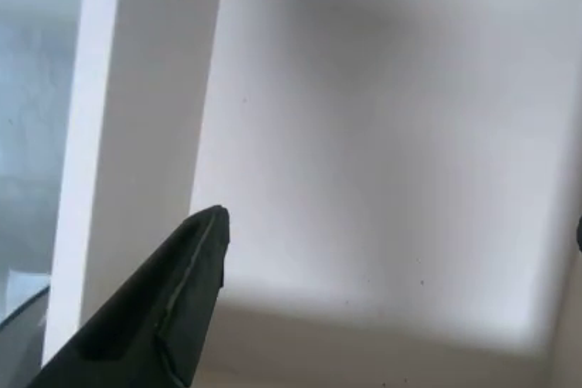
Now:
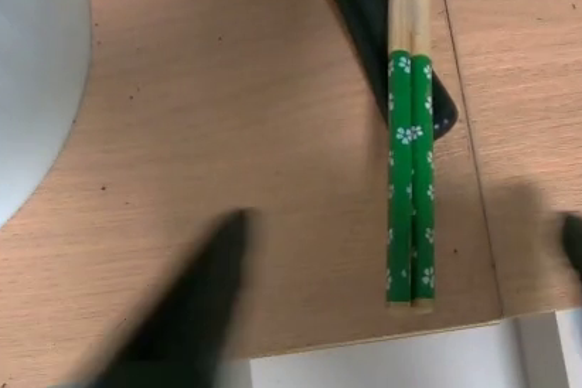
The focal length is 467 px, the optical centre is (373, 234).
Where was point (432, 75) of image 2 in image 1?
out of view
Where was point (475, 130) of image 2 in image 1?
out of view
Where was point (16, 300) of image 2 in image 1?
out of view
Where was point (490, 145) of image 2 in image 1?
out of view
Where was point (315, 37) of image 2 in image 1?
out of view
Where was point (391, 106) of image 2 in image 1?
out of view
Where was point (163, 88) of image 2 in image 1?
out of view
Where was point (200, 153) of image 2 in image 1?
out of view
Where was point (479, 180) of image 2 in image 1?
out of view
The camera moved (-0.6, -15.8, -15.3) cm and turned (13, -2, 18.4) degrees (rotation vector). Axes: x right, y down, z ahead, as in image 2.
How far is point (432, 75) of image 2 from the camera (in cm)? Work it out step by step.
Match in image 1: out of view, so can't triangulate
Estimated depth ≈ 15.3 cm
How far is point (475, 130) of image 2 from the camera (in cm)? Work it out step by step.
Match in image 1: out of view, so can't triangulate
Estimated depth ≈ 16.0 cm
